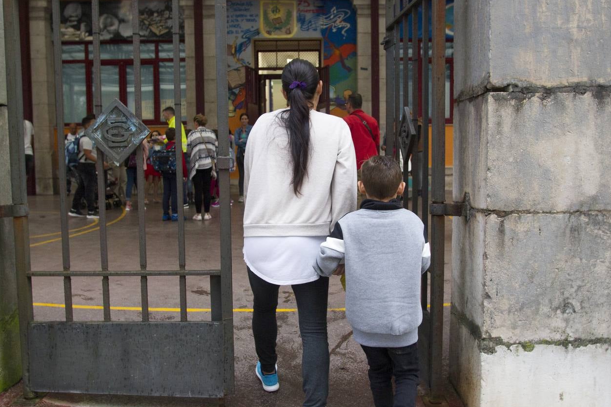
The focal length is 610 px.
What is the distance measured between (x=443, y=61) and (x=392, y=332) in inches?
56.3

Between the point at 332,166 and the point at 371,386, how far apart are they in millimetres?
1050

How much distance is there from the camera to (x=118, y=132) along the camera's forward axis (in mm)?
3172

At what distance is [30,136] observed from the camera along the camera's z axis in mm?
11957

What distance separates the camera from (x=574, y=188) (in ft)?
9.14

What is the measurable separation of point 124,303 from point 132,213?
623 cm

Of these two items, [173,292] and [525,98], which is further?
[173,292]

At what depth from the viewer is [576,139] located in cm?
277

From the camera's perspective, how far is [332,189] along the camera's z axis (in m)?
2.89

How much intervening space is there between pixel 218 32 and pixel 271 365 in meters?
1.83

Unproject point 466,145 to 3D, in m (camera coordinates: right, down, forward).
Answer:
(0.83, -0.30, 3.12)

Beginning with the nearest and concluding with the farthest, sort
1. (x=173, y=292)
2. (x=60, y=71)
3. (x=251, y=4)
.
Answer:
(x=60, y=71), (x=173, y=292), (x=251, y=4)

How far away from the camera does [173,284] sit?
586 centimetres

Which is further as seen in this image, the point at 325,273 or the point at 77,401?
the point at 77,401

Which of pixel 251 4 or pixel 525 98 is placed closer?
pixel 525 98

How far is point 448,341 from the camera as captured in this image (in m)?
4.19

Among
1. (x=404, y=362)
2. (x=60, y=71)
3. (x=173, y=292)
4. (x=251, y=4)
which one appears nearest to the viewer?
(x=404, y=362)

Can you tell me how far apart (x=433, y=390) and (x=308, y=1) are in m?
13.1

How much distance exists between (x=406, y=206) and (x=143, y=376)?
1.78m

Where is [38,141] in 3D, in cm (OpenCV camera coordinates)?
(-650, -152, 1479)

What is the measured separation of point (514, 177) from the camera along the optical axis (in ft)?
9.13

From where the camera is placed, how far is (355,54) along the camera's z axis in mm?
14808

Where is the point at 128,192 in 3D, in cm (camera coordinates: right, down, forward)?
(-329, -20, 1127)
